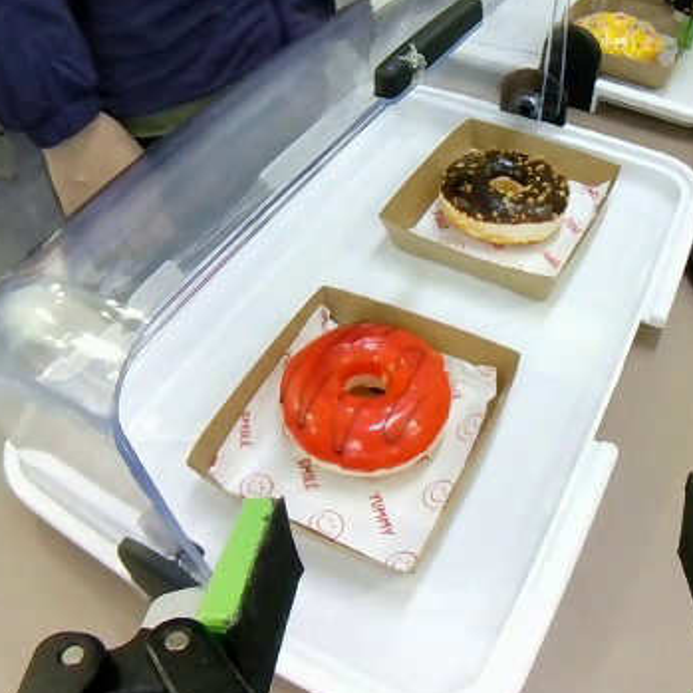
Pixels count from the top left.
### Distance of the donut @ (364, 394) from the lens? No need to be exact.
38 cm

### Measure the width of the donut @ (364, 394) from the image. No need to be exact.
9 cm

